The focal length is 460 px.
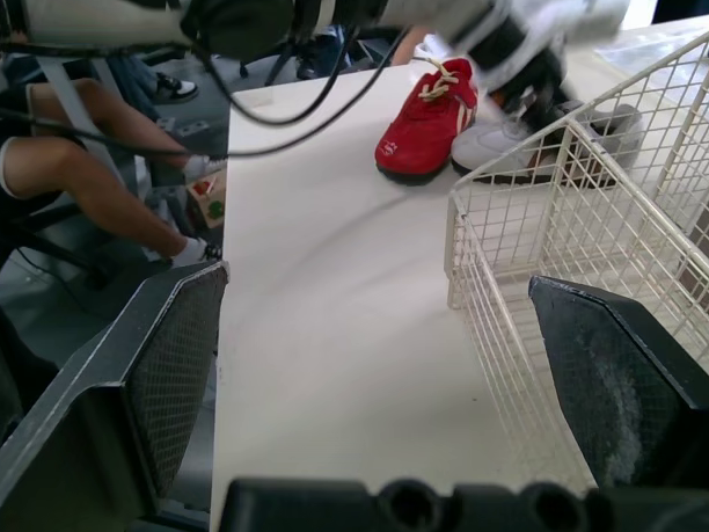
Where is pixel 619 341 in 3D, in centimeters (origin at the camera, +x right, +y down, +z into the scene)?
(4.2, 1.2, 7.1)

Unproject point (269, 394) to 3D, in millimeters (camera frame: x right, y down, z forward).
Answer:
(-58, 86, 304)

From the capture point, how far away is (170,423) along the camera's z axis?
0.070 metres

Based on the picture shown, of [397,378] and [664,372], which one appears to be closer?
[664,372]

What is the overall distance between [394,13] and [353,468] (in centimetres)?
30.5

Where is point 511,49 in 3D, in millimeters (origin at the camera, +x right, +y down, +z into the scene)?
(120, -167, 346)

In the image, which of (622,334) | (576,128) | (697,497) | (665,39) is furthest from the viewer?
(665,39)

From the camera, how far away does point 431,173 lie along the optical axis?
441 millimetres

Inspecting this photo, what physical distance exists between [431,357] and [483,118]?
0.291 m

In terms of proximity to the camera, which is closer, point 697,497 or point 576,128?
point 697,497

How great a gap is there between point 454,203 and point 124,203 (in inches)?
43.30

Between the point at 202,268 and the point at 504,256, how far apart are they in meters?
0.299

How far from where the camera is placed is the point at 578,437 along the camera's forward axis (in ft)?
0.267

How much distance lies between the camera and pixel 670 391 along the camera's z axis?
6.1 cm

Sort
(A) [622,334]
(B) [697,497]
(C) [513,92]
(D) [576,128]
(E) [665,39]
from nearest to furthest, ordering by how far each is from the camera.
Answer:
1. (B) [697,497]
2. (A) [622,334]
3. (D) [576,128]
4. (C) [513,92]
5. (E) [665,39]

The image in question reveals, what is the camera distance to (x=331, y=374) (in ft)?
1.009

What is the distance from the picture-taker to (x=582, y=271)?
31.7 cm

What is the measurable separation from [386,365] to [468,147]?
239 millimetres

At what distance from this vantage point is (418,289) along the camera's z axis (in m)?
0.346

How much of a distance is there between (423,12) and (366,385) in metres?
0.268

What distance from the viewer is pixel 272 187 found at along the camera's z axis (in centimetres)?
46.7

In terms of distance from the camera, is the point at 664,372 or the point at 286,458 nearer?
the point at 664,372

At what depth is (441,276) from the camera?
349mm
